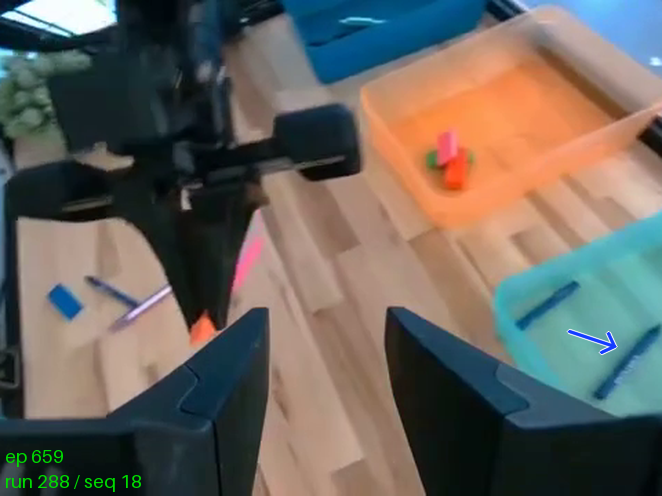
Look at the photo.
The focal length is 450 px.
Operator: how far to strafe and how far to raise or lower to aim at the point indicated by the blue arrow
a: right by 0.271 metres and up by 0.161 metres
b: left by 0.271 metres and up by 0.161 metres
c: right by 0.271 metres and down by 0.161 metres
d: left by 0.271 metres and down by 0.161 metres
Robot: c
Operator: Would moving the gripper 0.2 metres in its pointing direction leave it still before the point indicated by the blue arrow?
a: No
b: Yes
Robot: b
